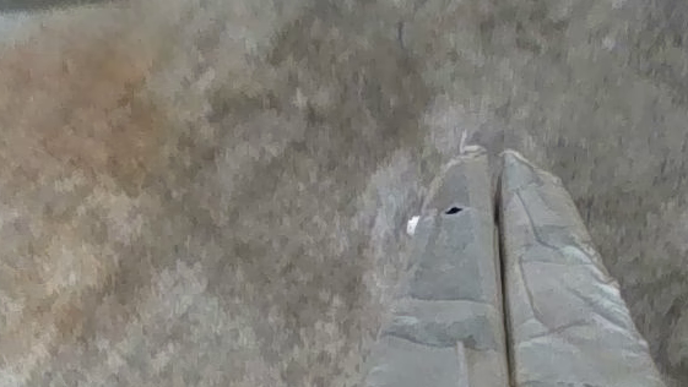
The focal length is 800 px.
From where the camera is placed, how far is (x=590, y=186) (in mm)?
624

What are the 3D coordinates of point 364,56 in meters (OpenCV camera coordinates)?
(0.019, -0.113, 0.665)

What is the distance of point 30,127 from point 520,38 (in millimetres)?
414

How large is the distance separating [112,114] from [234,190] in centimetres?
12.3

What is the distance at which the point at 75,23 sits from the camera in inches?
27.52

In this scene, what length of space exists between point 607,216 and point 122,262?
0.39 meters

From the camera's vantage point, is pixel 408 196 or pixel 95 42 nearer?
pixel 408 196

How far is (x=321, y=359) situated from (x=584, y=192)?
0.809 ft

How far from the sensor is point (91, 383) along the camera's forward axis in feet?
2.09

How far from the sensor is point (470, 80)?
0.65 metres

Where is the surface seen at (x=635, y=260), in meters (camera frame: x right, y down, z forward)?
(0.232, 0.053, 0.610)

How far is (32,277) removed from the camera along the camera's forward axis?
0.66 meters

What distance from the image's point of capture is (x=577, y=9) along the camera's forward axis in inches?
25.76

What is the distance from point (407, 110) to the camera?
0.65 m

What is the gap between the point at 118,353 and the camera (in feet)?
2.10

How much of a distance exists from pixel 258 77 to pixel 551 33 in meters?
0.25

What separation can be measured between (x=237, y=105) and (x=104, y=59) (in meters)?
0.12

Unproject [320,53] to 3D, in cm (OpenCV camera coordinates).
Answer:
(-1.8, -11.7, 67.0)

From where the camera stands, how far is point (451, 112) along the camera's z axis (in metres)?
0.65
